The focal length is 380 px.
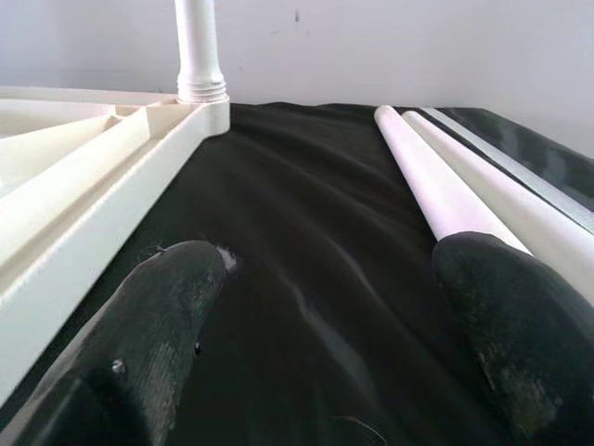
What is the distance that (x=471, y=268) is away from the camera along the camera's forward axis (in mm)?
84

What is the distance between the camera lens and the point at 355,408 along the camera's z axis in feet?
0.44

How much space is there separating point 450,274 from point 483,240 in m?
0.01

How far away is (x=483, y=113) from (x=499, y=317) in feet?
1.77

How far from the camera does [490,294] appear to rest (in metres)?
0.08

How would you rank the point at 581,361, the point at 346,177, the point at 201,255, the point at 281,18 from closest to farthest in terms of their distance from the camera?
the point at 581,361, the point at 201,255, the point at 346,177, the point at 281,18

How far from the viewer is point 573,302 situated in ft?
0.21

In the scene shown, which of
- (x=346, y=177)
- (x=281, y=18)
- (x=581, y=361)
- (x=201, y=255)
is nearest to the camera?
(x=581, y=361)

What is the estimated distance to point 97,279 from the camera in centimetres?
19.3

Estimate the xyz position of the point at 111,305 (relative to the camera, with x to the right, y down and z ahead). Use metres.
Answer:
(-0.033, 0.015, 0.067)

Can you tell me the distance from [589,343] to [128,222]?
0.22 meters

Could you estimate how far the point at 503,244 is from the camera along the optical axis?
0.08m

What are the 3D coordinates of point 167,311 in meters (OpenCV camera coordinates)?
(-0.025, 0.018, 0.071)

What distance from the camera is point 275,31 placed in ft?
1.81

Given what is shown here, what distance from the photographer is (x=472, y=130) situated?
1.513 ft

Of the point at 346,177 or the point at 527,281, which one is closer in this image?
the point at 527,281

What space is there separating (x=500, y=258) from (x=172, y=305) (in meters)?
0.07

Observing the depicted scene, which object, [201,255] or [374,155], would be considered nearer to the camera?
[201,255]

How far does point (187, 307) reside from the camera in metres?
0.08

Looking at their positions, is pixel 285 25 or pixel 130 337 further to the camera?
pixel 285 25

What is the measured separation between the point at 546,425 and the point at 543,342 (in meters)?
0.01

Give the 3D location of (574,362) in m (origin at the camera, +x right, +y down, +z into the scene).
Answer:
(0.044, 0.023, 0.059)
